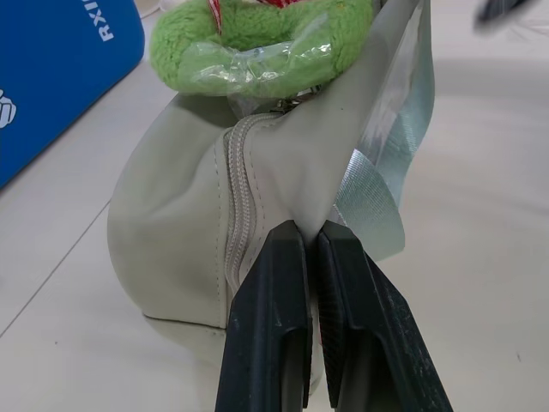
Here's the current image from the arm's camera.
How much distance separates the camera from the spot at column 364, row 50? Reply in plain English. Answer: From the viewpoint of this photo, the spot at column 364, row 50 is 12.3 centimeters away.
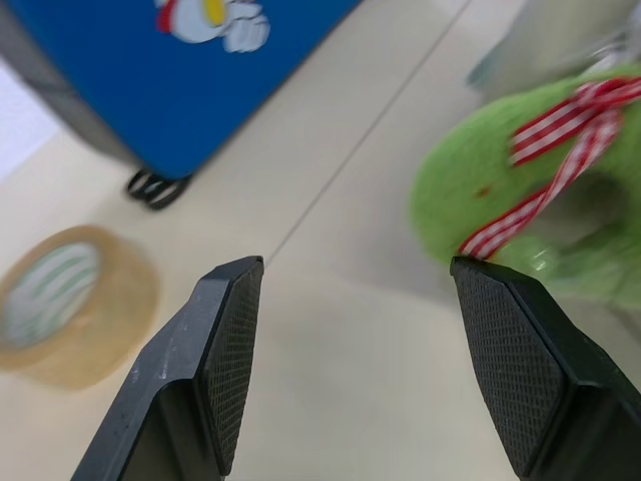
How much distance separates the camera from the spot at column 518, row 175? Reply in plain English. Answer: From the viewpoint of this photo, the spot at column 518, row 175 is 9.1 centimeters away.
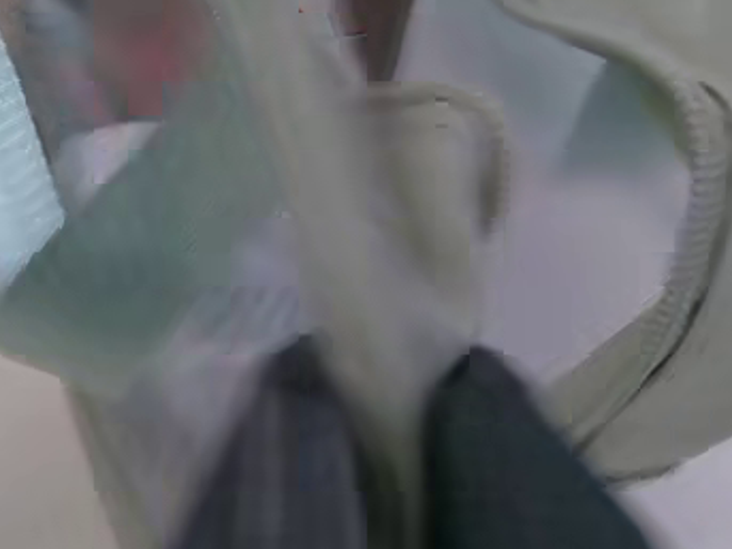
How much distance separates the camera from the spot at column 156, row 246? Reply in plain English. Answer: From the viewpoint of this photo, the spot at column 156, row 246 is 11.6 centimeters away.
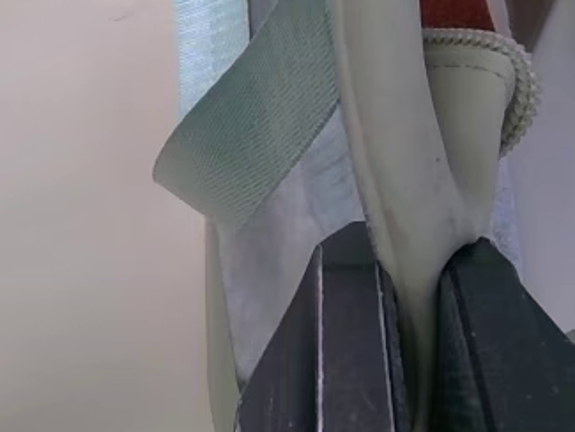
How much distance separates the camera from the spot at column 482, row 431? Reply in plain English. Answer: From the viewpoint of this photo, the spot at column 482, row 431 is 5.9 centimeters away.
